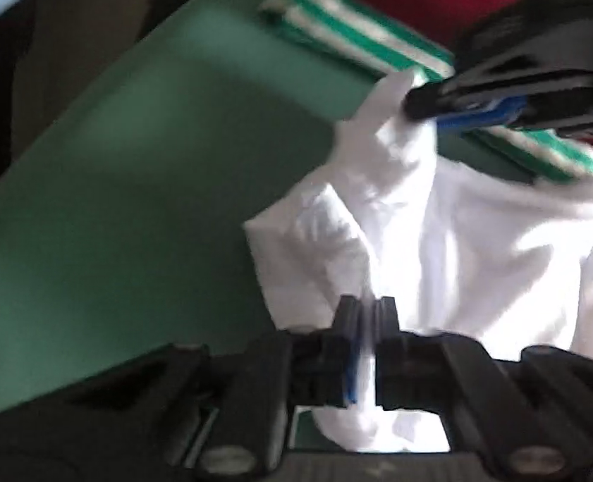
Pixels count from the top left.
camera to the surface at [22, 368] longer than camera to the surface at [337, 22]?
No

Looking at this photo, what's the depth of the surface at [510, 322]? Measure in cm.
21.7

What depth does the camera see the surface at [171, 142] at? Measure in cm.
22.7

From the camera, how far is the surface at [13, 244]? Measure in cm.
16.7

Estimate depth: the surface at [223, 299]. Measure in cm.
19.1

From the camera's point of view, is the surface at [314, 360] more than 4 centimeters away?
Yes

Based on this photo, what's the distance between the surface at [223, 299] and the surface at [510, 322]? Measure in cm.
12.4

